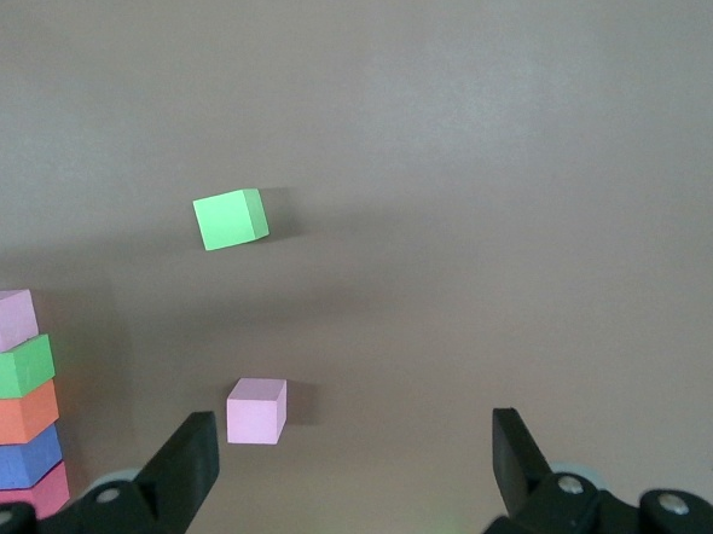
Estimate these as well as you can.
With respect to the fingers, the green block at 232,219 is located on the left.
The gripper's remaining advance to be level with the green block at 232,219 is 14.6 in.
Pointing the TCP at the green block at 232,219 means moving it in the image up.
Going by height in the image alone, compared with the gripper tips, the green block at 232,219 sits higher.
